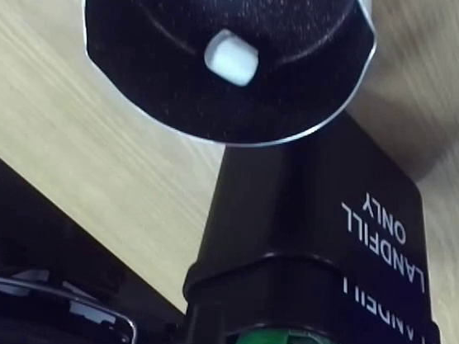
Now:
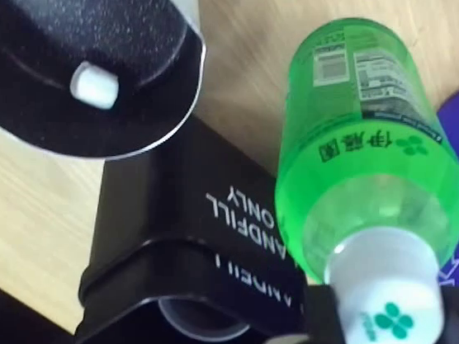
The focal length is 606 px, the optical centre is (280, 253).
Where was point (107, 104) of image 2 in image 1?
[243, 81]
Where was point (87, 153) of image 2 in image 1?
[212, 135]
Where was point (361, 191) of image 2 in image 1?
out of view
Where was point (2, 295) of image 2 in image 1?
hidden
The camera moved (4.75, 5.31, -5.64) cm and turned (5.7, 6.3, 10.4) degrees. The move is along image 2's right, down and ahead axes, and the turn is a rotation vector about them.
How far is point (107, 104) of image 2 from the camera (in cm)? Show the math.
Same point in image 1: (243, 81)
Lens distortion: small
Corrected for the turn = (243, 81) rotated by (-5.7, -6.3, -10.4) degrees = (152, 158)
Parallax in y = 158 - 104 = 54 px
Pixels from centre = 158 - 253 = -95 px
Depth = (focal length × move down - pixels from centre × move ahead) / parallax = (606 × 5.31 - (-95) × (-5.64)) / 54 = (3217.86 - 535.8) / 54 = 2682.06 / 54 = 49.7 cm
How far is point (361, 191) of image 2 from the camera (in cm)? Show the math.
Same point in image 1: out of view, so can't triangulate
Estimated depth ≈ 18.1 cm
